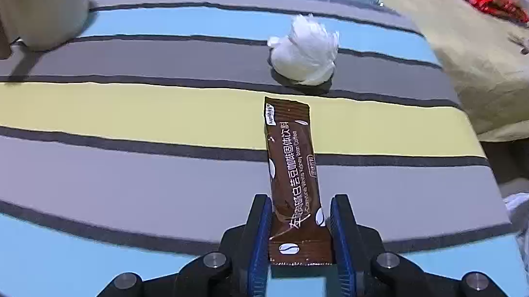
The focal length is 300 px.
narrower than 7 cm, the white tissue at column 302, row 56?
yes
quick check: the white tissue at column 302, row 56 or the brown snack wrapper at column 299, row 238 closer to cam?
the brown snack wrapper
